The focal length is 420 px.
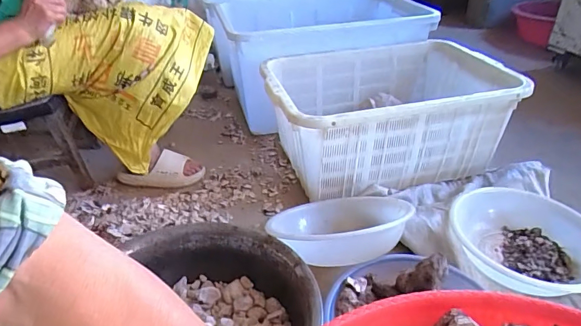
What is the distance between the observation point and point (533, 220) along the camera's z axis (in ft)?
3.169

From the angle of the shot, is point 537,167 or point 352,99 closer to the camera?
point 537,167

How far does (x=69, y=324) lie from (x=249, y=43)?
110.1cm

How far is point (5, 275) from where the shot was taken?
200 millimetres

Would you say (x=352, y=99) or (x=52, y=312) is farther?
(x=352, y=99)

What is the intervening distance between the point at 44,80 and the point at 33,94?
0.155ft

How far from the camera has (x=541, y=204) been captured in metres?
0.963

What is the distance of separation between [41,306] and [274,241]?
610 millimetres

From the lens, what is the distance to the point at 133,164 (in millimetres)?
1132

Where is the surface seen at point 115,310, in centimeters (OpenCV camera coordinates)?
(-9.3, 7.9, 22.1)

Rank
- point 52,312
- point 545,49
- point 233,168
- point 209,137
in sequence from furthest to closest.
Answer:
point 545,49 > point 209,137 > point 233,168 > point 52,312

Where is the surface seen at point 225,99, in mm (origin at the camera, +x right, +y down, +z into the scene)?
(-261, -255, 1668)

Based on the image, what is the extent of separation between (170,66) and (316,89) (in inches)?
17.94

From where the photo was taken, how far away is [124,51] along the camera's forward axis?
102.0 centimetres

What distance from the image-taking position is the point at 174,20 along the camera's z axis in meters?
1.131

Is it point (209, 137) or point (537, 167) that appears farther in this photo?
point (209, 137)

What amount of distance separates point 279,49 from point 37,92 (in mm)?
641

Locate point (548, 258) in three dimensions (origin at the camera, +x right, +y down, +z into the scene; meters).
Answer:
(0.559, 0.206, 0.897)

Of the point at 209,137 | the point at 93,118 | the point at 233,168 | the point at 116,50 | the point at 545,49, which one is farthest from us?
the point at 545,49

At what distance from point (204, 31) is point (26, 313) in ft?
3.514

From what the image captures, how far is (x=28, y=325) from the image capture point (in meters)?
0.219

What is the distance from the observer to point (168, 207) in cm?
106.8

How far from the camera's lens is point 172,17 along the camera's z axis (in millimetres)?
1125
